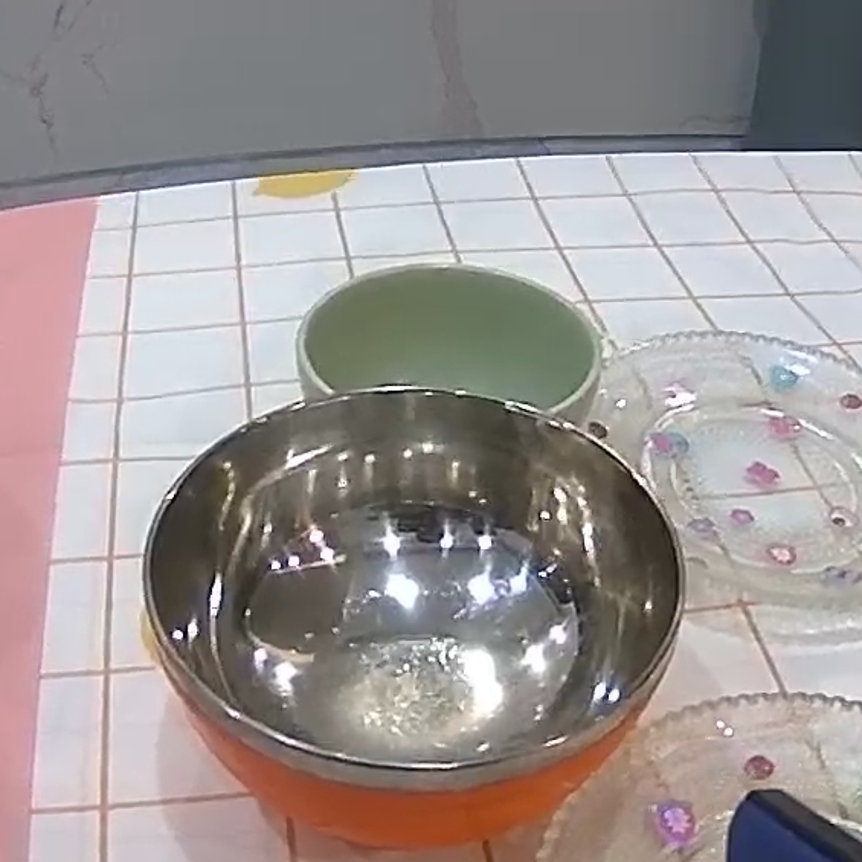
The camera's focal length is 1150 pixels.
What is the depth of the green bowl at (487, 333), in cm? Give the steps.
Real size ~ 10.0 cm
Edges: (303, 324), (601, 350)
Apparent size = sqrt((601 - 303)**2 + (350 - 324)**2) = 299 px
Distance = focal length * real size / apparent size = 1150 * 10.0 / 299 = 38.5 cm
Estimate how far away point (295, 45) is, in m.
1.463
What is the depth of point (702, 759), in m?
0.298
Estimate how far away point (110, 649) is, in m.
0.344
